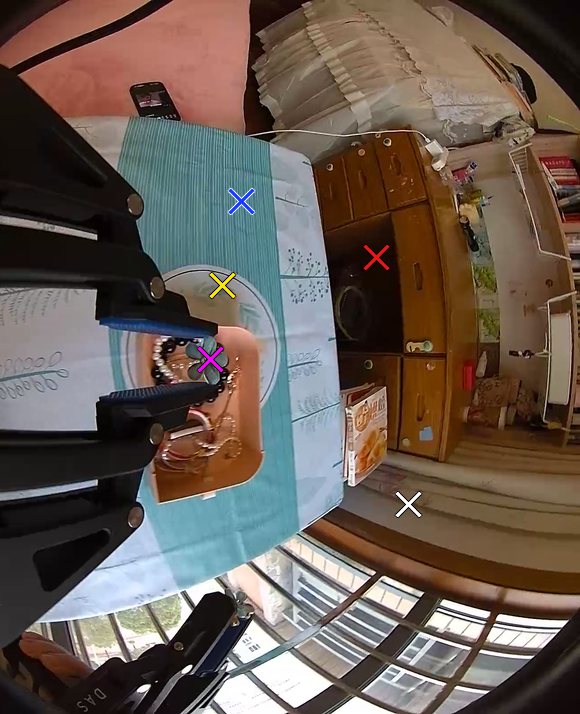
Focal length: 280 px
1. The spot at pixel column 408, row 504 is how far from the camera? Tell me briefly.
Roughly 748 millimeters from the viewpoint.
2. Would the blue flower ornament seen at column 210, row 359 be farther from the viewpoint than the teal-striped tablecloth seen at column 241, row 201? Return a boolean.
false
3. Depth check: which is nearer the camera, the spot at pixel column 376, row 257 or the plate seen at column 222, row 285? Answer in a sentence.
The plate seen at column 222, row 285 is closer.
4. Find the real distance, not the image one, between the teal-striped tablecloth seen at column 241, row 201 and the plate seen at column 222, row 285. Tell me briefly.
About 128 millimeters apart.
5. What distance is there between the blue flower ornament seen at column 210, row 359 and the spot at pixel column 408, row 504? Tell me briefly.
~928 millimeters
